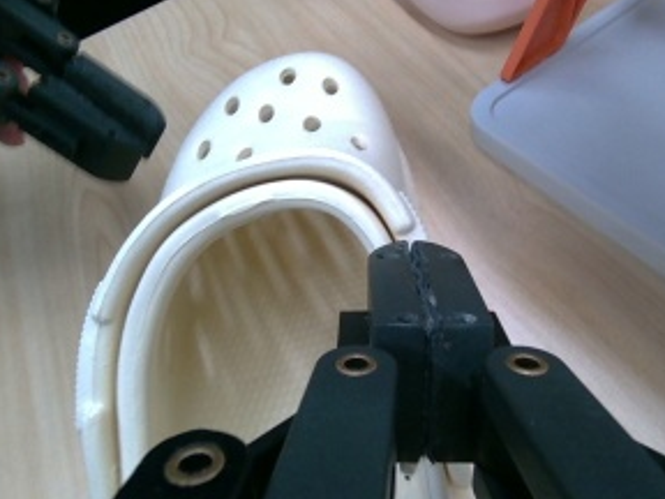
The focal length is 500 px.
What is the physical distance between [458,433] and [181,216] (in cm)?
9.0

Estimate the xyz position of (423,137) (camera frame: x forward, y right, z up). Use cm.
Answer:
(25.2, 4.6, 5.6)

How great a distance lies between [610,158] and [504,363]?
176 millimetres

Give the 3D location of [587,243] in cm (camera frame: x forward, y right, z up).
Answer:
(19.5, 10.3, 0.2)

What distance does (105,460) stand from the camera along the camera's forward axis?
0.433 feet

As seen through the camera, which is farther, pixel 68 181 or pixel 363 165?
pixel 68 181

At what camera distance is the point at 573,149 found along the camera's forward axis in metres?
0.22

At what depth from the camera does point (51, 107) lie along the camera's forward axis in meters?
0.18

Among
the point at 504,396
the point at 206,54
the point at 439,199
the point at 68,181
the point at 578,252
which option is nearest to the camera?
the point at 504,396

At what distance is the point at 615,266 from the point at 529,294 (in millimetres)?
35

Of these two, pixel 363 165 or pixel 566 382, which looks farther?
pixel 363 165

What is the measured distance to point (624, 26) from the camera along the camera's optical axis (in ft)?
0.82

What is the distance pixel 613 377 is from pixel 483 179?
10.2 centimetres

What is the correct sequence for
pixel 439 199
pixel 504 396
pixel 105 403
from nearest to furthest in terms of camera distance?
pixel 504 396 < pixel 105 403 < pixel 439 199

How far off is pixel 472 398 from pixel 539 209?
15.4 centimetres

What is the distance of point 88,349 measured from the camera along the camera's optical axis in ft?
0.43

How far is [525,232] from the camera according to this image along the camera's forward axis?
20.5 cm

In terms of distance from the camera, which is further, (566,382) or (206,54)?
(206,54)

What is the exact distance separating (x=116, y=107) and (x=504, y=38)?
0.685ft

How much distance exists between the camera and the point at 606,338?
172 millimetres

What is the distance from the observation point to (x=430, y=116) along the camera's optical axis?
0.26 m

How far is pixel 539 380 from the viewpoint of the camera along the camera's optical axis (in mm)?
67

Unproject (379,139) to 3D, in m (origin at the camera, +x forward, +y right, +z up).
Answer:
(0.177, 0.017, 0.039)
